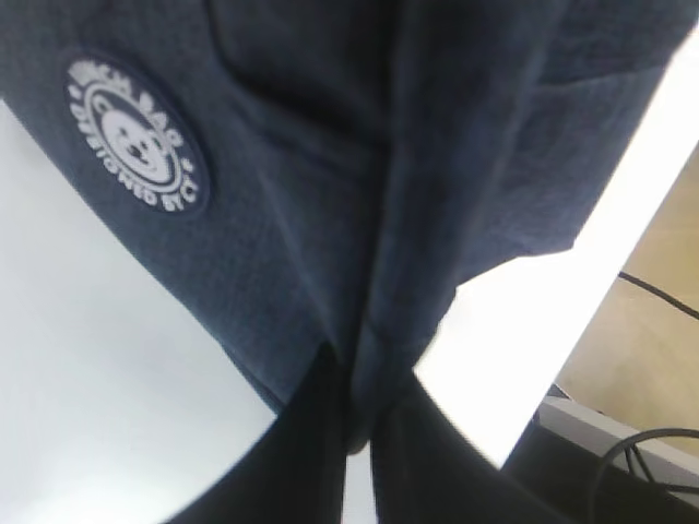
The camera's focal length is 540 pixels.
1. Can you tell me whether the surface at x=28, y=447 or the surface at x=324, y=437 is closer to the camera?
The surface at x=324, y=437
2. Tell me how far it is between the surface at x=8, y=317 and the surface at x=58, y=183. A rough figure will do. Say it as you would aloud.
Four centimetres
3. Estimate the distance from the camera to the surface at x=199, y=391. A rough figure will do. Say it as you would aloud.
Fifteen centimetres
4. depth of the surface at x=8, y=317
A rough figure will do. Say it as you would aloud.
Fourteen centimetres
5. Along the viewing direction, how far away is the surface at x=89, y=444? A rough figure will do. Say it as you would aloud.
Fourteen centimetres
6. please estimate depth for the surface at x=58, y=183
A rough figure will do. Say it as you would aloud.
Fifteen centimetres
